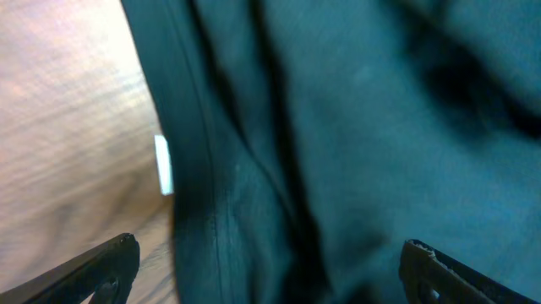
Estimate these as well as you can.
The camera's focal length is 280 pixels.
### What left-right shift would put the TCP in line with the dark cloth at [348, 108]? Report lengths in centimetres. No need to be exact.
4cm to the right.

### In the gripper frame, how far must I translate up or down so I'm aligned with the dark cloth? Report lengths in centimetres. No need to be exact.
3cm up.

### How much reach is still needed along the approach axis to get level with the dark cloth? Report lengths in centimetres. No need to be exact.
8cm.

